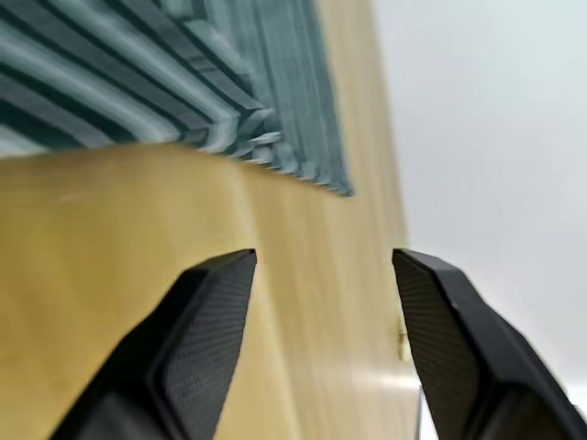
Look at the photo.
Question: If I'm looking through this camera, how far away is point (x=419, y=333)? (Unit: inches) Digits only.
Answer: 3.1

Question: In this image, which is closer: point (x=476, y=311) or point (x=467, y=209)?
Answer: point (x=476, y=311)

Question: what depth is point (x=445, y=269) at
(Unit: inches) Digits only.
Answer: 2.8

